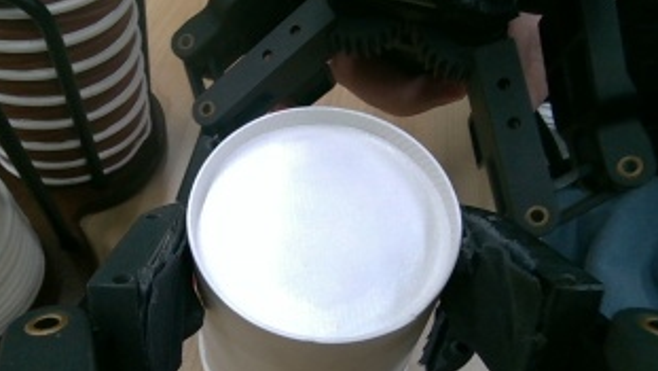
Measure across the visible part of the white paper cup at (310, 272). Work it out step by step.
Physical size ≈ 4.8 cm
Edges: (190, 221), (425, 322)
Apparent size = √((425 − 190)² + (322 − 221)²) = 256 px
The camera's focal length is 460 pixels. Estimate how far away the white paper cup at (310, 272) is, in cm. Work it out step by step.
Depth = focal length × physical size ÷ apparent size = 460 × 4.8 ÷ 256 = 8.6 cm
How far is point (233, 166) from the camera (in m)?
0.096
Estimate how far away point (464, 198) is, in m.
0.284
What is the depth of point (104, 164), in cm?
23.9
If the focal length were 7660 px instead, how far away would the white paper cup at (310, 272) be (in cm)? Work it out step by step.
Depth = focal length × physical size ÷ apparent size = 7660 × 4.8 ÷ 256 = 143.6 cm
